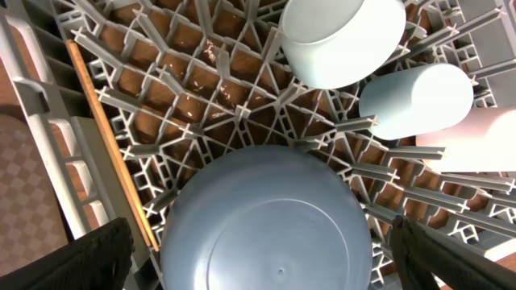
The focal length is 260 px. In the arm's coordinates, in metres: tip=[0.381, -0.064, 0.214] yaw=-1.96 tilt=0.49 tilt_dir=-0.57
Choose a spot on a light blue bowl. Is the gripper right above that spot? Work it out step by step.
Light blue bowl: pixel (278, 229)
Going straight down, the gripper lands at: (242, 195)
Offset right in the picture ~ 0.027 m
Offset up in the picture ~ -0.027 m
Picture right, in the arm's axes = (cos(yaw), sin(yaw)) = (cos(-1.96), sin(-1.96)) = (-0.379, -0.925)
Picture up, in the arm's axes = (-sin(yaw), cos(yaw)) = (0.925, -0.379)
Move = offset right * picture right + offset up * picture up = 0.027 * (-0.379, -0.925) + (-0.027) * (0.925, -0.379) = (-0.035, -0.015) m
Goal = tip + move = (0.381, -0.064) + (-0.035, -0.015) = (0.346, -0.079) m
Distance to move = sqrt((-0.035)**2 + (-0.015)**2) = 0.038 m
Lined up (within 0.02 m)? 0.038 >= 0.02, so no
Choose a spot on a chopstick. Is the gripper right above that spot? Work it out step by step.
Chopstick: pixel (109, 145)
Going straight down, the gripper lands at: (242, 195)
Offset right in the picture ~ -0.142 m
Offset up in the picture ~ 0.043 m
Picture right, in the arm's axes = (cos(yaw), sin(yaw)) = (cos(-1.96), sin(-1.96)) = (-0.379, -0.925)
Picture up, in the arm's axes = (-sin(yaw), cos(yaw)) = (0.925, -0.379)
Move = offset right * picture right + offset up * picture up = -0.142 * (-0.379, -0.925) + 0.043 * (0.925, -0.379) = (0.094, 0.115) m
Goal = tip + move = (0.381, -0.064) + (0.094, 0.115) = (0.475, 0.051) m
Distance to move = sqrt(0.094**2 + 0.115**2) = 0.149 m
Lined up (within 0.02 m)? 0.149 >= 0.02, so no
